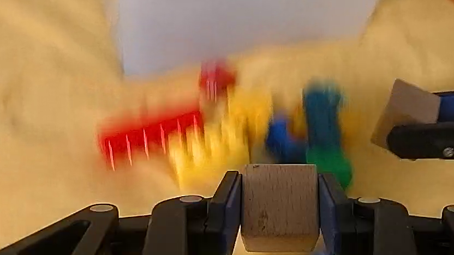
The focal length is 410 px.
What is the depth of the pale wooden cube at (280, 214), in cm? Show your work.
Real size: about 3.1 cm
Opposite edges: (280, 164), (280, 253)
Size in the image = 253 - 164 = 89 px
Distance = focal length * real size / size in the image = 410 * 3.1 / 89 = 14.3 cm
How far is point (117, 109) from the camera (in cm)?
27.1
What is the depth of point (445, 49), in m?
0.42
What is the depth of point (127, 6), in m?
0.25
